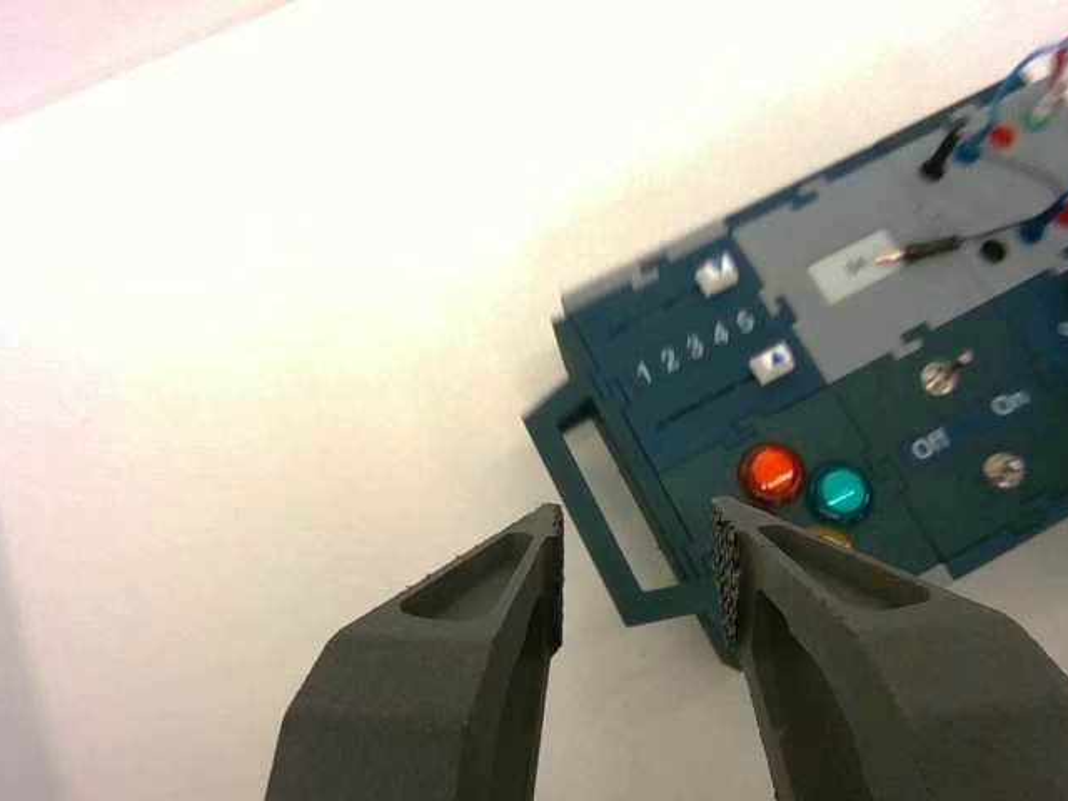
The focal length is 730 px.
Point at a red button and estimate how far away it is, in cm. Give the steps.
Position in the image: (771, 468)
Edge pixels: (740, 475), (803, 475)
Span in pixels = 803 − 740 = 63 px
Actual span ≈ 3.0 cm
Distance from the camera = focal length × actual span ÷ span in pixels = 730 × 3.0 ÷ 63 = 34.8 cm
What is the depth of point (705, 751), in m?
0.402
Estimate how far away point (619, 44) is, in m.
0.547
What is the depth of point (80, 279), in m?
0.523
